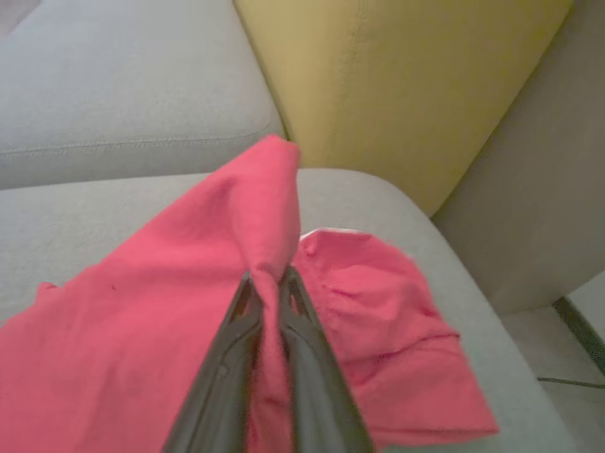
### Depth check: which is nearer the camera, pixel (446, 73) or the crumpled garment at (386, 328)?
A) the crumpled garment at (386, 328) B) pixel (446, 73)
A

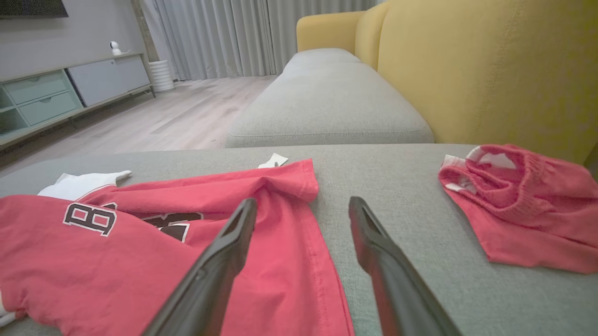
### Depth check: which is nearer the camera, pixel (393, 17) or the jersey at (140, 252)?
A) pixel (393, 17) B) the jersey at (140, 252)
B

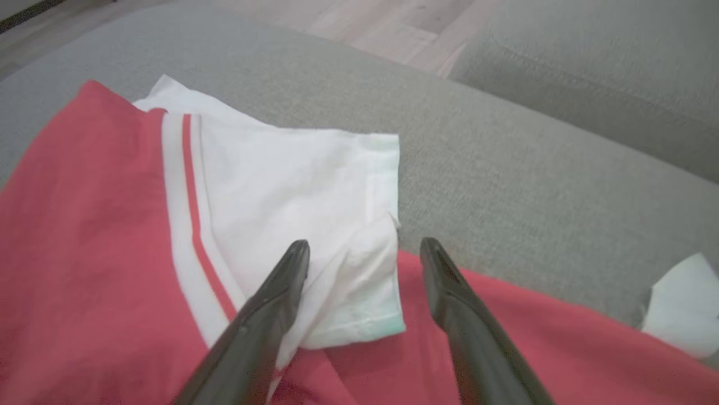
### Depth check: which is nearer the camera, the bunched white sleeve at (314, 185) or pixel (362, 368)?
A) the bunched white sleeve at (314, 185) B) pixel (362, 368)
B

